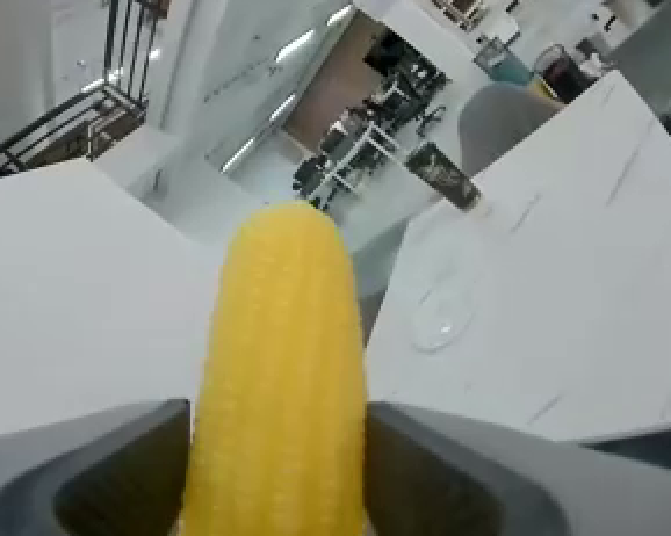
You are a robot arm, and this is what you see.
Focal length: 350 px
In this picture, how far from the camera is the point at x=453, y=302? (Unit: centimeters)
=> Close to 67.0 cm.
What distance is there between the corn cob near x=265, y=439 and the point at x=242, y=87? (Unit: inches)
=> I'd say 201.3 in.
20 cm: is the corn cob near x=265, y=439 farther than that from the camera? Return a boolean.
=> false
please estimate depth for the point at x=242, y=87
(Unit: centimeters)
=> Around 435.7 cm.
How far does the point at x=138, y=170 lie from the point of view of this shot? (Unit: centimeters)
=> 295.2 cm from the camera.
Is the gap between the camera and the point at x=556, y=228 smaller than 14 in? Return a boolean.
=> false
